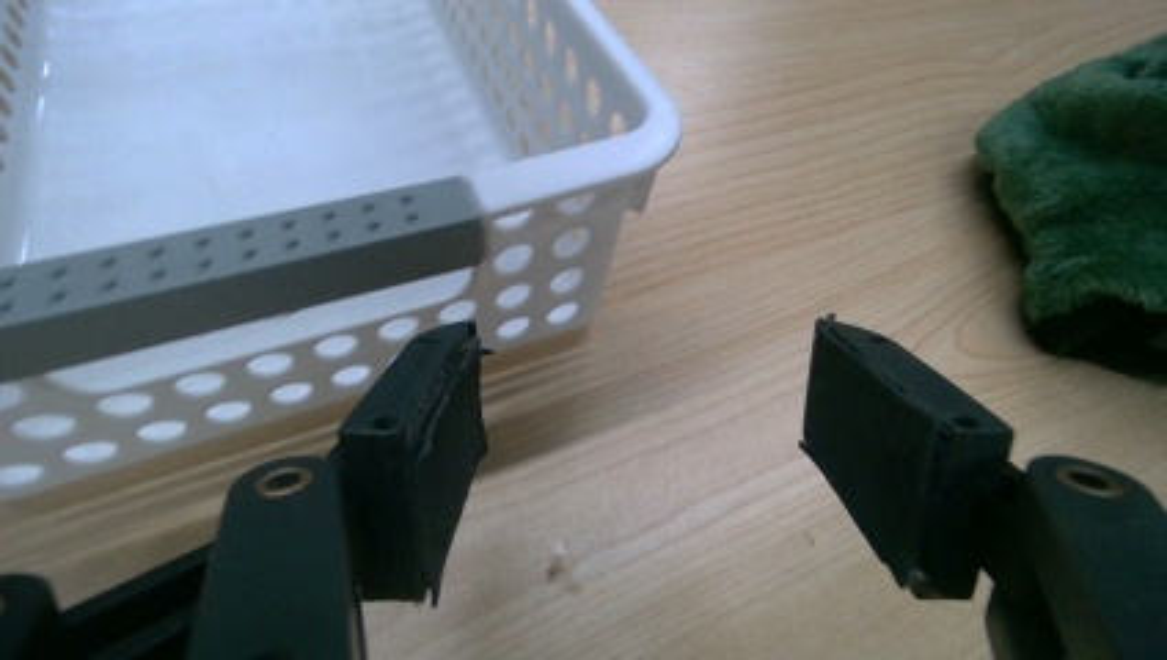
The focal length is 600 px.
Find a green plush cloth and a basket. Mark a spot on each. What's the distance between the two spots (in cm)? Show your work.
Green plush cloth: at (1072, 147), depth ~ 19.5 cm
Basket: at (315, 177), depth ~ 20.7 cm
Offset in the image plane ~ 25.4 cm
Depth offset = 20.7 - 19.5 = 1.2 cm
Distance = sqrt(offset in the image plane**2 + depth offset**2) = sqrt(25.4**2 + 1.2**2) = 25.4 cm
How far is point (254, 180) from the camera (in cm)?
20.4
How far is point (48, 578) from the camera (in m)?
0.13
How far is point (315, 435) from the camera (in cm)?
15.5
